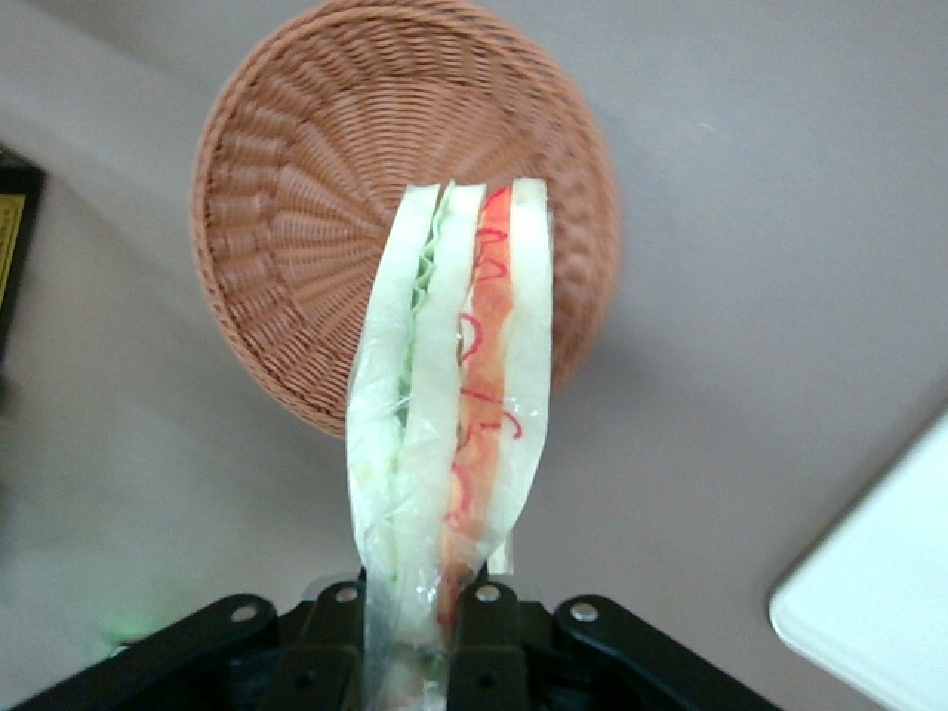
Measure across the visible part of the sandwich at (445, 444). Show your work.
Actual size ≈ 4.6 cm
Opposite edges: (345, 437), (542, 451)
Apparent size = √((542 - 345)² + (451 - 437)²) = 197 px
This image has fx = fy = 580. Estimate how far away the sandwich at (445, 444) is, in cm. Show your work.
Depth = focal length × actual size / apparent size = 580 × 4.6 / 197 = 13.5 cm
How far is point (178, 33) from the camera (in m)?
0.42
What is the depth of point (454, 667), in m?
0.09
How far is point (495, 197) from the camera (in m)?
0.18
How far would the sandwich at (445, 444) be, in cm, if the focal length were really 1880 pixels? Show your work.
Depth = focal length × actual size / apparent size = 1880 × 4.6 / 197 = 43.9 cm
